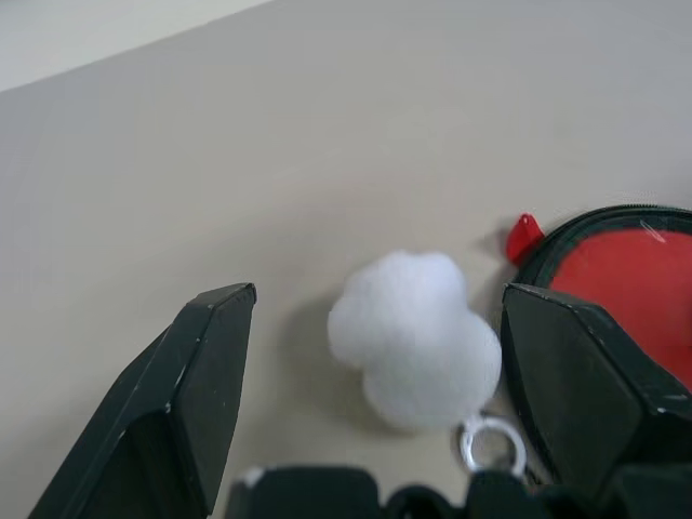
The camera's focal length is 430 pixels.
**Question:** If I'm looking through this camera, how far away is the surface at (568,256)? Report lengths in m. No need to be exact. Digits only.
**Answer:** 0.18

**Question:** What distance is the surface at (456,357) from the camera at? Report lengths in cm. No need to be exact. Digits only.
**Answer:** 13

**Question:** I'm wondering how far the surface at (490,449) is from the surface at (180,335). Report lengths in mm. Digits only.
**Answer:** 116

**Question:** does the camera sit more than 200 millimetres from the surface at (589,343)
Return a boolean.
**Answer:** False

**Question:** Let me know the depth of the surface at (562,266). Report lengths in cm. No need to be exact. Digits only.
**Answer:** 18

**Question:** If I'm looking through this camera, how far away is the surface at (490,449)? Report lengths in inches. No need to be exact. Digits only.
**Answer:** 6

